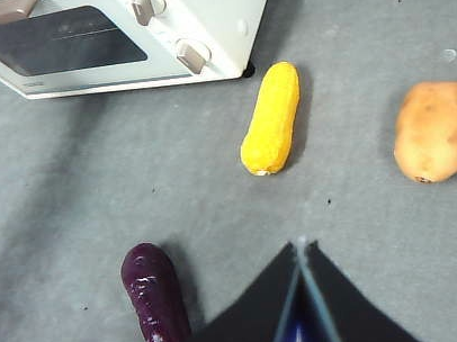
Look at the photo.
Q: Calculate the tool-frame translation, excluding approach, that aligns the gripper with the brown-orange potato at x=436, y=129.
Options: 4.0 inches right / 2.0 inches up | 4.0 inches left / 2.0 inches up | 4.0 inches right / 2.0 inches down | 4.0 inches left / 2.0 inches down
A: 4.0 inches right / 2.0 inches down
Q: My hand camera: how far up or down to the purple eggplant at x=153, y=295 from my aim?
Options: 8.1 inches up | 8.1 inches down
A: 8.1 inches down
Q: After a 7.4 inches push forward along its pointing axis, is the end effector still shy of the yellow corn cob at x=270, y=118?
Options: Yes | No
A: Yes
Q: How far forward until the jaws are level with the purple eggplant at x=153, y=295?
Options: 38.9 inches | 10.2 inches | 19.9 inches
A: 10.2 inches
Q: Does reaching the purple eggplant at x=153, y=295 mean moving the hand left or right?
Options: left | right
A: left
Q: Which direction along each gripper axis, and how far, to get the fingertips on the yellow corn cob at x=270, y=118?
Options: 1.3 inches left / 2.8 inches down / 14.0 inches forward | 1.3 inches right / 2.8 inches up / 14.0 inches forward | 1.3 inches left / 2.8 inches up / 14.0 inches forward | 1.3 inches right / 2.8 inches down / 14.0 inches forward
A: 1.3 inches left / 2.8 inches down / 14.0 inches forward
